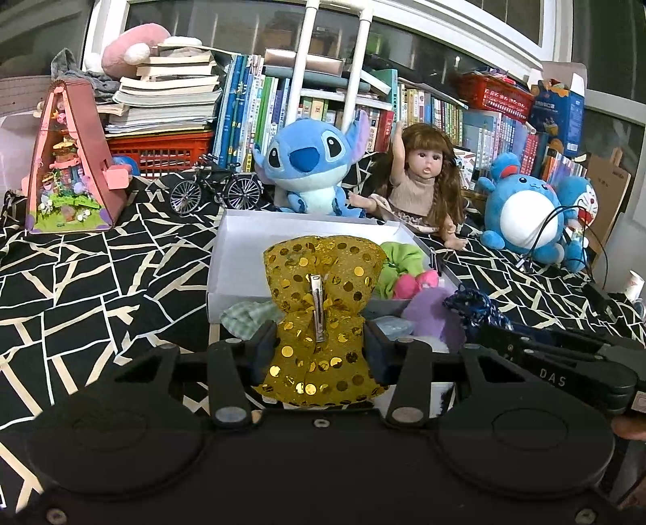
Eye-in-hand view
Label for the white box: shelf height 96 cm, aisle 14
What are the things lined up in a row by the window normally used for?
Reading
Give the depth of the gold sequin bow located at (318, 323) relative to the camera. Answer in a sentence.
I'd say 14.7cm.
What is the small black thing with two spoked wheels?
A model bicycle
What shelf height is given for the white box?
The shelf height given for the white box is 96 cm.
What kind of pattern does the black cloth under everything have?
It has pale lines crossing at angles to make an irregular geometric pattern.
